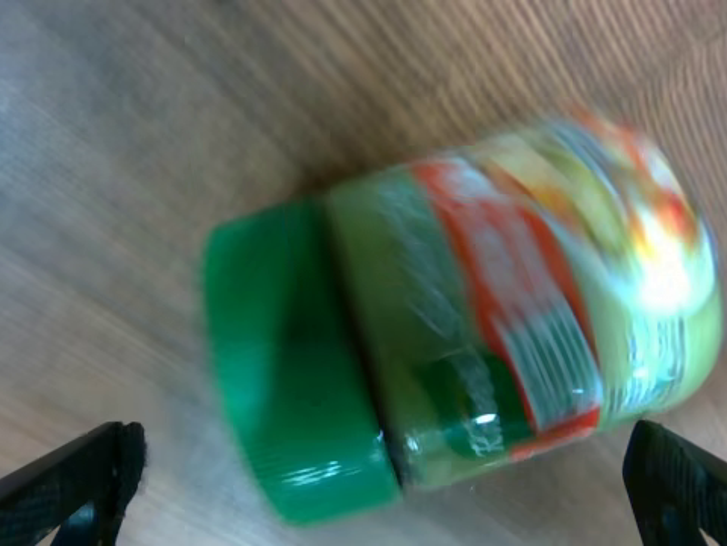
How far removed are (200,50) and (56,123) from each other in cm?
3.6

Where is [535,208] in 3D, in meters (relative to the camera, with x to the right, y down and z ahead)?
(0.030, -0.011, 0.085)

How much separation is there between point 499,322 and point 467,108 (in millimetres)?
65

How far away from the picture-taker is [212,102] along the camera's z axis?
0.11 meters

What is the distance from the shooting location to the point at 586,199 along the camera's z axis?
85 millimetres

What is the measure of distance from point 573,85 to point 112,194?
0.385 ft

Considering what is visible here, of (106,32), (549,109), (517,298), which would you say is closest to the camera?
(517,298)

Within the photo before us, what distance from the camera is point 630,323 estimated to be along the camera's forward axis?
0.262 feet

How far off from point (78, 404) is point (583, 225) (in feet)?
0.48

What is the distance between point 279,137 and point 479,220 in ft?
0.19

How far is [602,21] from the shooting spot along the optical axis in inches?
4.59

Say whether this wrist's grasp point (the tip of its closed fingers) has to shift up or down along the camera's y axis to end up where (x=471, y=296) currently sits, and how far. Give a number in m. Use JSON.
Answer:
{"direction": "up", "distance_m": 0.030}

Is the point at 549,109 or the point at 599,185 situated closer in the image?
the point at 599,185

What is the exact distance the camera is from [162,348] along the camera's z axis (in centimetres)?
14.2

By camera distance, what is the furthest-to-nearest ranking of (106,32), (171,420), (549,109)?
(171,420), (549,109), (106,32)

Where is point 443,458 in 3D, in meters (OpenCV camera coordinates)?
(0.013, 0.031, 0.082)

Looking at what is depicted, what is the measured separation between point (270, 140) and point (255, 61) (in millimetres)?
18

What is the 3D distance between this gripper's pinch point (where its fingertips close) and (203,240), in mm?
69

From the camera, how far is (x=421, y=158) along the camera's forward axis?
0.415 ft

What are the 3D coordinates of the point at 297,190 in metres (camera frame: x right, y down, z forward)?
(-0.017, -0.021, 0.126)

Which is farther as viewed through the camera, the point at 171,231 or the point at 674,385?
the point at 171,231

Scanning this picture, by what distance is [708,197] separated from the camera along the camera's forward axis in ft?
0.48

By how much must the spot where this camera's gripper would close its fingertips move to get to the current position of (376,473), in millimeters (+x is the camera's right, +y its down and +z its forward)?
(0, 1, -11)

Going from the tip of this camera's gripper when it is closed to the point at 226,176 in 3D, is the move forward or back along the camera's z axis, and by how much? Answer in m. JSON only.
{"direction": "forward", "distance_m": 0.026}

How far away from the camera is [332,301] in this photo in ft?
0.27

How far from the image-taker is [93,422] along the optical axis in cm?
15.1

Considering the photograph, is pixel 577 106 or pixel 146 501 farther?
pixel 146 501
